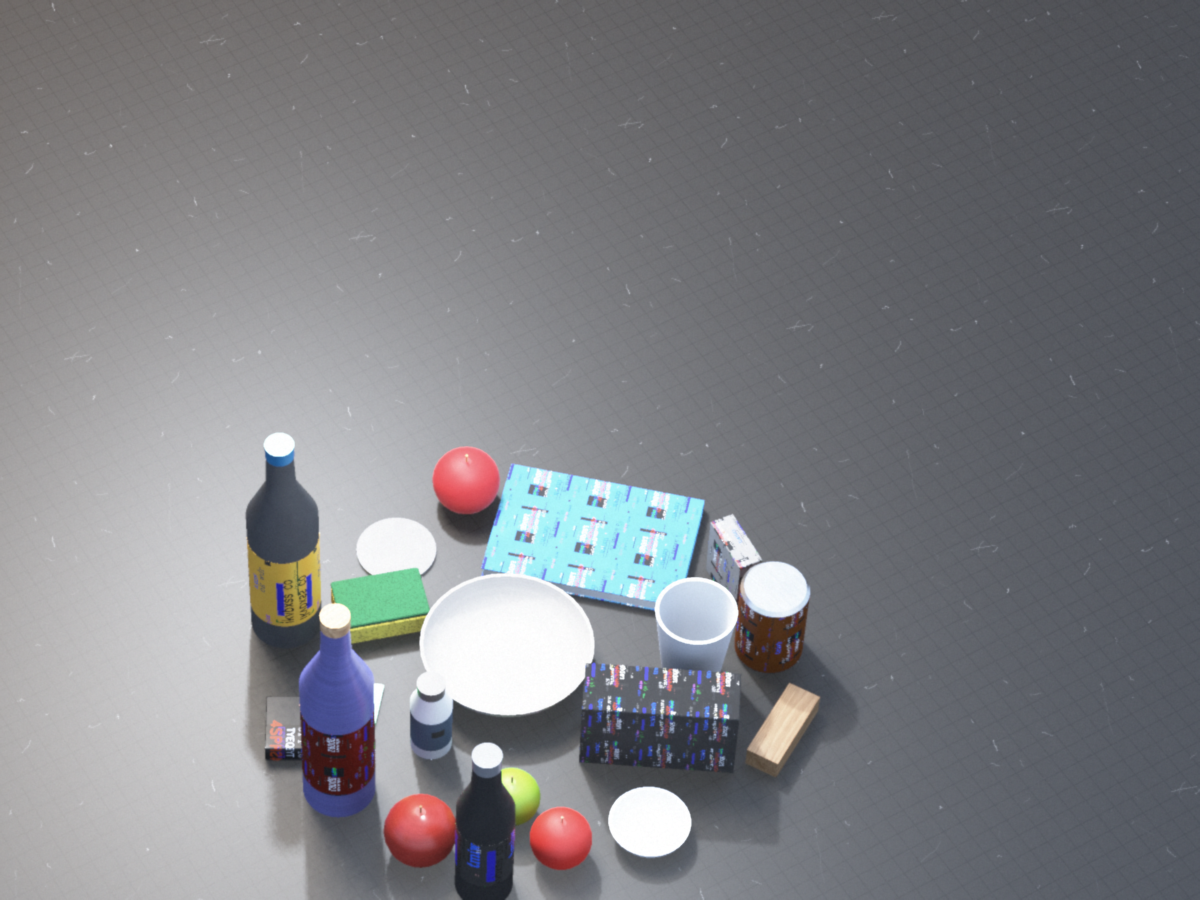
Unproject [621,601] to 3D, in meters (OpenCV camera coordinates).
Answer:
(0.023, 0.165, 4.217)

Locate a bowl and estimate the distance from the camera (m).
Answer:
(507, 644), 4.173 m

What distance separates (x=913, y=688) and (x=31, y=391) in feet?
3.445

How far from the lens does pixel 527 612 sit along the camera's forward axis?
4190 mm

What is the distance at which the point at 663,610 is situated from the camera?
4101 mm

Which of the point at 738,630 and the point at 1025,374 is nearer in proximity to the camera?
the point at 738,630

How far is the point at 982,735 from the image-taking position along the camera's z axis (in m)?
4.127

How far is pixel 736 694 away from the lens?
4028mm

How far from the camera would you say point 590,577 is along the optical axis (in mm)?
4218

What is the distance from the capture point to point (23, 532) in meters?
4.248

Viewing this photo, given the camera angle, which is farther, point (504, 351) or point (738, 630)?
point (504, 351)

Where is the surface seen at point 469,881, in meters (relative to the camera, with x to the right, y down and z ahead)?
(-0.132, 0.438, 3.938)

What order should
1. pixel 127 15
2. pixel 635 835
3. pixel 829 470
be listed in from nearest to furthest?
pixel 635 835
pixel 829 470
pixel 127 15

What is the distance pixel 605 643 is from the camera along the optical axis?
4.184 m

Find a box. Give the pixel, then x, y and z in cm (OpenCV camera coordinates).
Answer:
(729, 555), at (13.9, 11.3, 416.5)

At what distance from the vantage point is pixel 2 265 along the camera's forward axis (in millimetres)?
4490

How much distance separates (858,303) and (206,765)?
97.5cm

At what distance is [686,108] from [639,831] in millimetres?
1046

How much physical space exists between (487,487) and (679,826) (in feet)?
1.510
